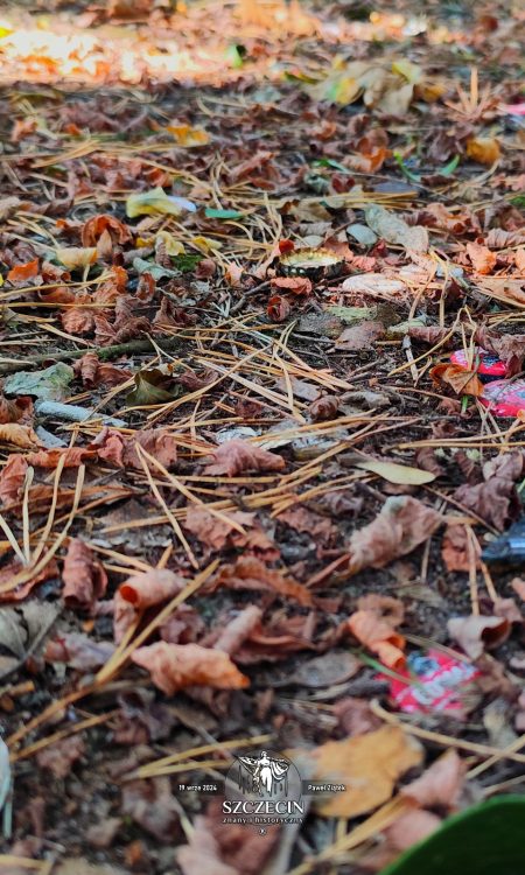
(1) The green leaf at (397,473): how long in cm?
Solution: 2.4 cm
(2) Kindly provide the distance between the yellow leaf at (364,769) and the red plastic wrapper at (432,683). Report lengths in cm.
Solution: 3.3 cm
